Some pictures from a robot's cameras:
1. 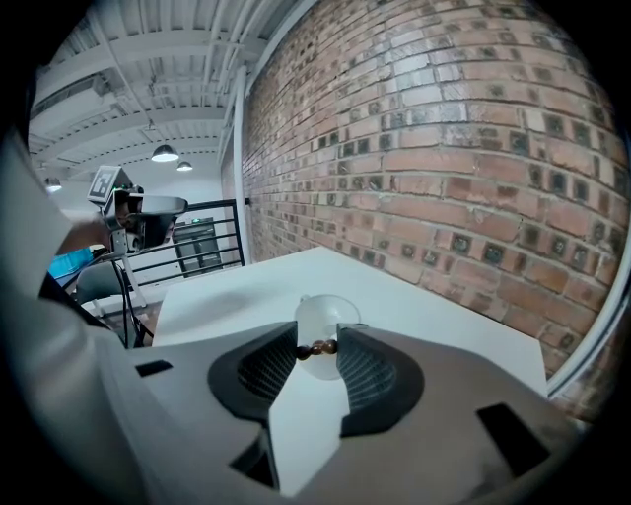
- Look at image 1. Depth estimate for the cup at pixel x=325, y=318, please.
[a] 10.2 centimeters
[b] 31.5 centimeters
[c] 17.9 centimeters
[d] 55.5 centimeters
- c
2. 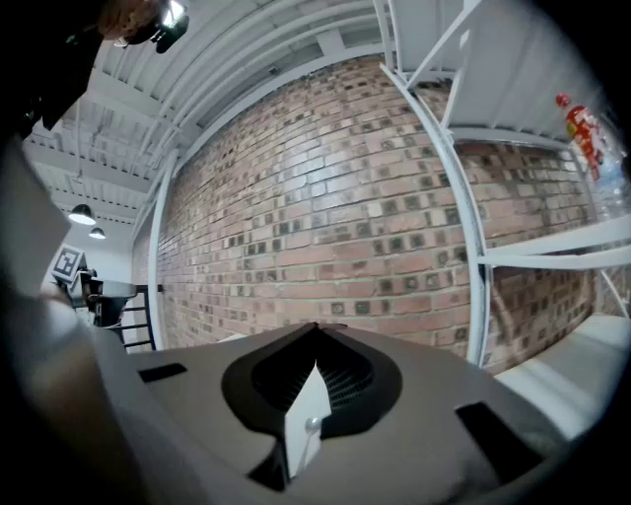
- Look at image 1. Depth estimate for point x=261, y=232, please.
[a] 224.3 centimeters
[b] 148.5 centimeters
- b
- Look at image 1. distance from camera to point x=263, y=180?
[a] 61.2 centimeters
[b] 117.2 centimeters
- b
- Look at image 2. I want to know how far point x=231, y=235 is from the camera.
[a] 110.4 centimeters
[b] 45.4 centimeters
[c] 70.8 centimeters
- c
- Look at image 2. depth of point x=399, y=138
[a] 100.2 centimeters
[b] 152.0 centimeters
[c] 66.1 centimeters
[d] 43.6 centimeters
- d
